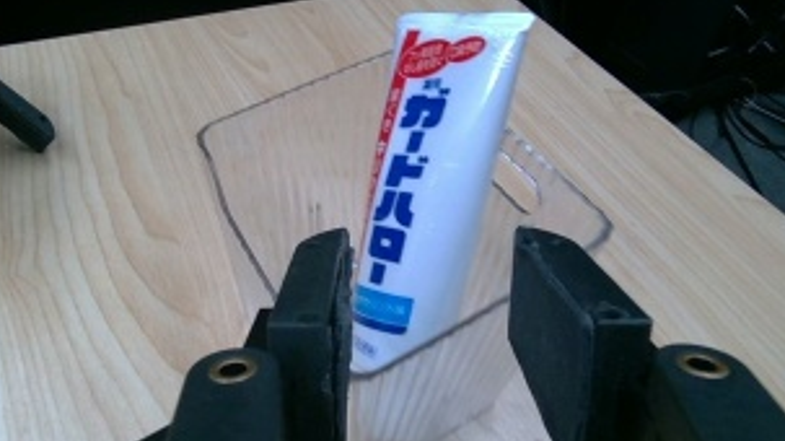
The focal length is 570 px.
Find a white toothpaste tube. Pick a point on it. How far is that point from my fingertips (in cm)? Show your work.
Where the fingertips would meet: pixel (429, 266), depth ≈ 11.2 cm
White toothpaste tube: pixel (457, 47), depth ≈ 18.4 cm
Ahead = object depth − fingertip depth = 18.4 − 11.2 = 7.2 cm
Right of the fingertips ≈ 1.5 cm
Down from the fingertips ≈ -6.7 cm
Total distance = √(ahead² + right² + down²) = √(7.2² + 1.5² + (-6.7)²) = 9.9 cm
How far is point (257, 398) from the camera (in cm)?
6.2
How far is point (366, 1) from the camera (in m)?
0.470
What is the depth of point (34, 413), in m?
0.227
